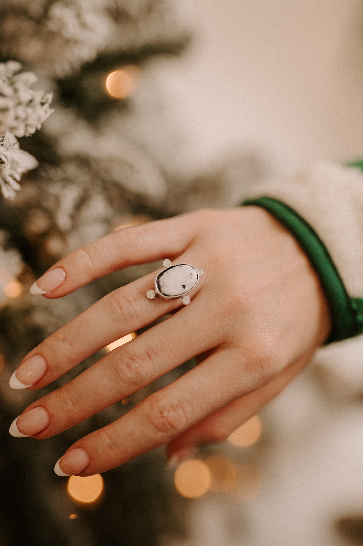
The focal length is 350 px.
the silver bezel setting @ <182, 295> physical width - 20 millimeters
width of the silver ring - 20 millimeters
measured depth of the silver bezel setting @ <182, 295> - 145 millimeters
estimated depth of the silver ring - 142 millimeters
